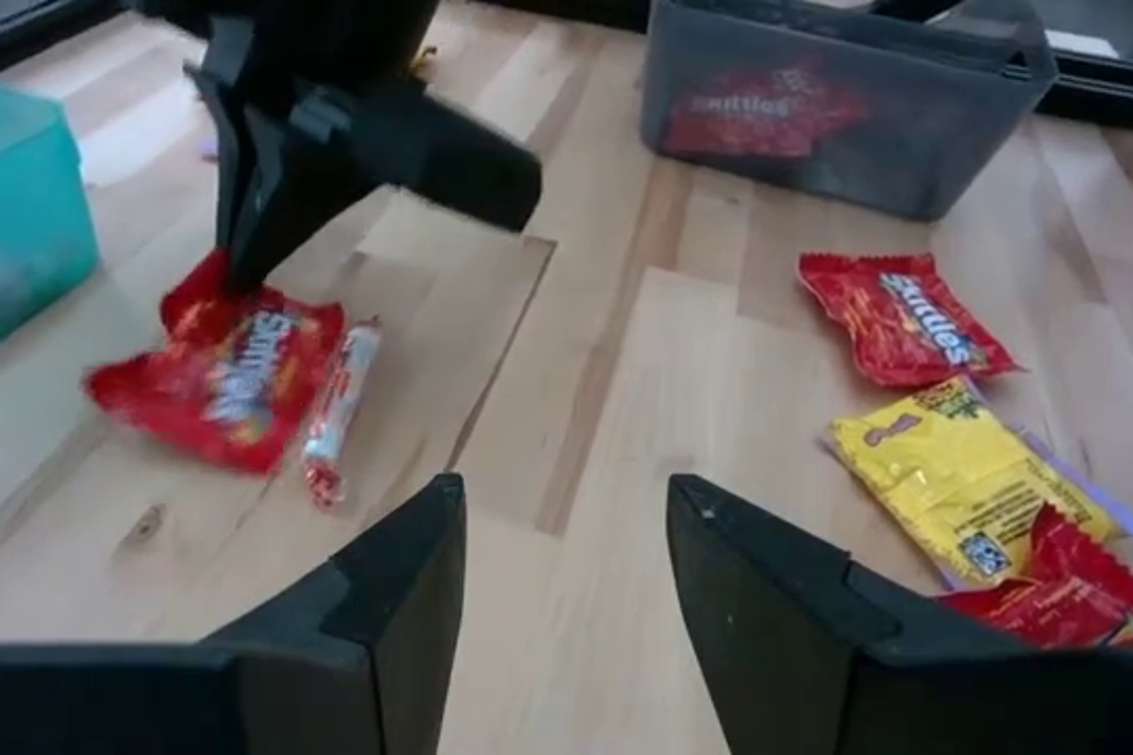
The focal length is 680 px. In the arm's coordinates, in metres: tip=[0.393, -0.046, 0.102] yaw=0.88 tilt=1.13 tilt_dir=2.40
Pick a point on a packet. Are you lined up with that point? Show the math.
Packet: pixel (219, 376)
Spot straight below the gripper: (504, 723)
Gap right in the image ≈ -0.106 m
Gap up in the image ≈ 0.111 m
Image right, in the arm's axes = (cos(yaw), sin(yaw)) = (cos(0.88), sin(0.88)) = (0.637, 0.771)
Image up, in the arm's axes = (-sin(yaw), cos(yaw)) = (-0.771, 0.637)
Move = gap right × image right + gap up × image up = -0.106 × (0.637, 0.771) + 0.111 × (-0.771, 0.637) = (-0.153, -0.011) m
Target = tip + move = (0.393, -0.046) + (-0.153, -0.011) = (0.240, -0.057) m
Length of the move = √((-0.153)² + (-0.011)²) = 0.153 m
Lined up (within 0.02 m)? 0.153 ≥ 0.02, so no
